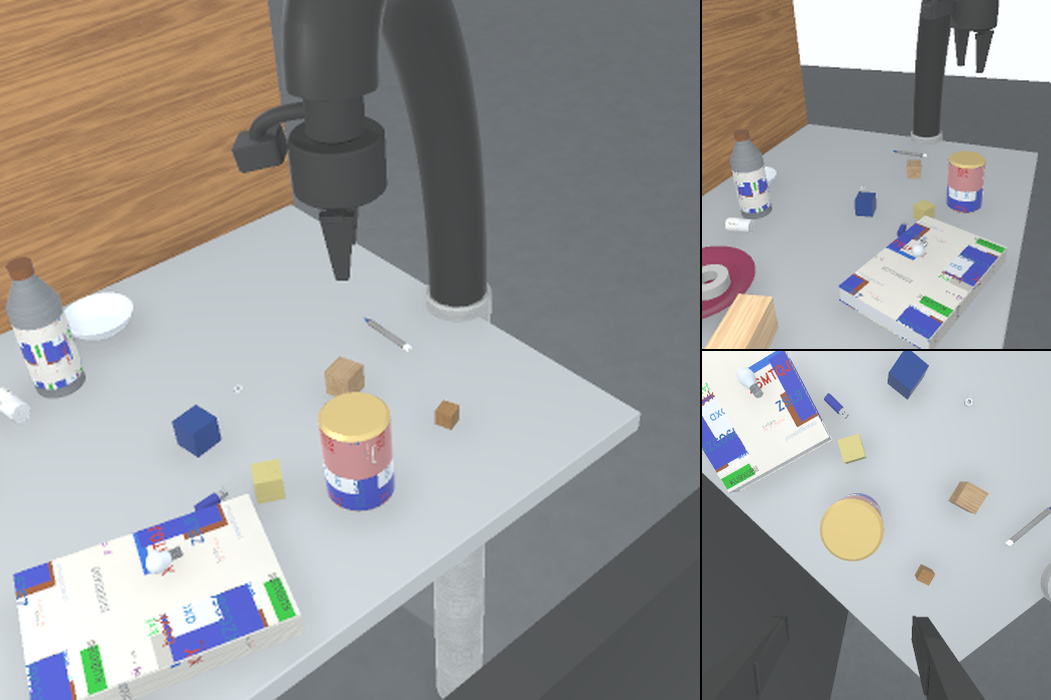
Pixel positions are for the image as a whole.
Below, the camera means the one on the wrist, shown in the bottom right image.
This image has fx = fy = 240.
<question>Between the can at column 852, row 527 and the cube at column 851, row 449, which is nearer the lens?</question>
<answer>the can</answer>
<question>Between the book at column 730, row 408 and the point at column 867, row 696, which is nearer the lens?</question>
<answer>the book at column 730, row 408</answer>
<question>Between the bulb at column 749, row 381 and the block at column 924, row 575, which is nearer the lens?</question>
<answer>the bulb</answer>
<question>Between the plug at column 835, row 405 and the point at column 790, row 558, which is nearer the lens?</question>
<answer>the plug at column 835, row 405</answer>
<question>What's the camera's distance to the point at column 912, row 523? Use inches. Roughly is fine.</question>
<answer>15 in</answer>
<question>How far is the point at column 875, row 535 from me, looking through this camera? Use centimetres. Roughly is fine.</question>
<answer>27 cm</answer>
